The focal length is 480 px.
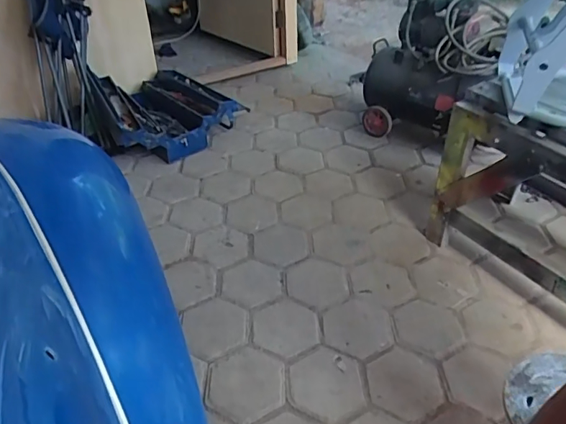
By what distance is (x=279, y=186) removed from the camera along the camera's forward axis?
1.864 metres

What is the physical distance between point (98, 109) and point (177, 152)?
478 millimetres

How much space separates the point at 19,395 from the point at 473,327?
4.334 feet

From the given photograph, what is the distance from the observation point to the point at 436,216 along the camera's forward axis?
1.553 meters

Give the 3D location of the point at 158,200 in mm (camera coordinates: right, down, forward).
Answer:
(-485, -45, 1882)

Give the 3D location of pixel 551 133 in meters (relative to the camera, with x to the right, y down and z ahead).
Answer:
(0.685, -0.200, 1.231)

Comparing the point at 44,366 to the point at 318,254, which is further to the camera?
the point at 318,254

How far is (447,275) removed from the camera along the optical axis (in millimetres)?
1522

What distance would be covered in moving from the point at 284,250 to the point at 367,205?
0.402 meters

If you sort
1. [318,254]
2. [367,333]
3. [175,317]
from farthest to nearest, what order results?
1. [318,254]
2. [367,333]
3. [175,317]

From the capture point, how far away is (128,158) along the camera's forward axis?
206.1cm

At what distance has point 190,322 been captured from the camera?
4.523 ft

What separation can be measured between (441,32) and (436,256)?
858mm

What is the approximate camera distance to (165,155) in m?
2.087

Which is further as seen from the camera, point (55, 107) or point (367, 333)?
point (55, 107)

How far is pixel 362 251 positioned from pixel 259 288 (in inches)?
14.52

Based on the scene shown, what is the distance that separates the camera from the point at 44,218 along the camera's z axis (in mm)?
553

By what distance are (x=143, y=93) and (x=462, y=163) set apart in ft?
5.546

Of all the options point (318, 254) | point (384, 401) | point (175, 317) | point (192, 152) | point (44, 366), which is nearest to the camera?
point (44, 366)

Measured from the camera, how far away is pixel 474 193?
1412 mm

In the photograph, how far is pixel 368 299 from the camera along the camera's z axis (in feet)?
4.710

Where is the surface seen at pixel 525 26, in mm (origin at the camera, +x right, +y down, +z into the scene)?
(636, -485, 1268)

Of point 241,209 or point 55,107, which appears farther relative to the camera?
point 55,107
